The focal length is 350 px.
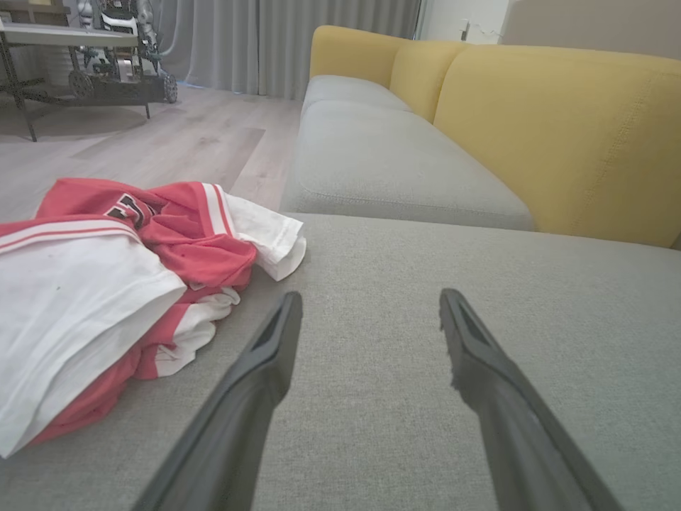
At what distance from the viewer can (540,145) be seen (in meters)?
0.780

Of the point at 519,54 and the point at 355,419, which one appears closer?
the point at 355,419

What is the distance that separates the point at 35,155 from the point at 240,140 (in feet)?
3.009

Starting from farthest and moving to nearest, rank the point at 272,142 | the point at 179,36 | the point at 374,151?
the point at 179,36
the point at 272,142
the point at 374,151

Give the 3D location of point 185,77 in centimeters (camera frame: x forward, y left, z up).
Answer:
(328.8, 146.4, 168.5)

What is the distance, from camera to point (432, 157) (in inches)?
35.09

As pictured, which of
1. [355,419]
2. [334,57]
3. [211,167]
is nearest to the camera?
[355,419]

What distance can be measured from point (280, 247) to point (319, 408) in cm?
14.8

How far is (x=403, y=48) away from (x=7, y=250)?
8.292 feet

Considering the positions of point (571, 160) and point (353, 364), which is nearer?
point (353, 364)

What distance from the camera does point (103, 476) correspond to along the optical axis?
20.5cm

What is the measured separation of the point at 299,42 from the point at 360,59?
1.081 metres

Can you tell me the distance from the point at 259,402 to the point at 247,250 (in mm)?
241

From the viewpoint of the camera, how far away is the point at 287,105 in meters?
3.057

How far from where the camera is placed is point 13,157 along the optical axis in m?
1.458

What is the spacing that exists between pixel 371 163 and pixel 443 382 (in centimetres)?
59.8

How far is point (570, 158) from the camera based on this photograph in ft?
2.247

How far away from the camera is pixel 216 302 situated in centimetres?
29.1

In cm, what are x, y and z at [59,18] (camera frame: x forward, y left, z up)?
(218.7, 181.0, 152.3)

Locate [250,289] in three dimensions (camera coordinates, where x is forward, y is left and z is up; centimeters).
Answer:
(34.0, 8.6, -3.3)

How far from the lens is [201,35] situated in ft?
10.209

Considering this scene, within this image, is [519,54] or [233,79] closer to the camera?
[519,54]

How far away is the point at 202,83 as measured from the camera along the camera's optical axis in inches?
130.79
